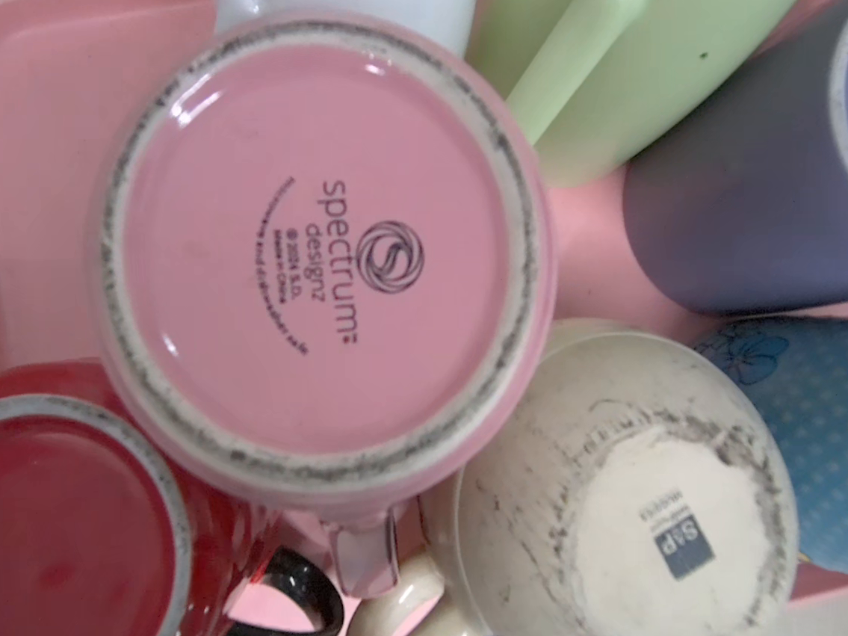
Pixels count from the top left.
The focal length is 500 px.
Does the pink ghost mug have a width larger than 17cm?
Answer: nope
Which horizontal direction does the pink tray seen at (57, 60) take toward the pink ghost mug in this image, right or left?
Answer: right
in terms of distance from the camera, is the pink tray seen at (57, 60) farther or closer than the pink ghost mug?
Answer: farther
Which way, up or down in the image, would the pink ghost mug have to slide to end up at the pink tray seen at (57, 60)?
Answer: up
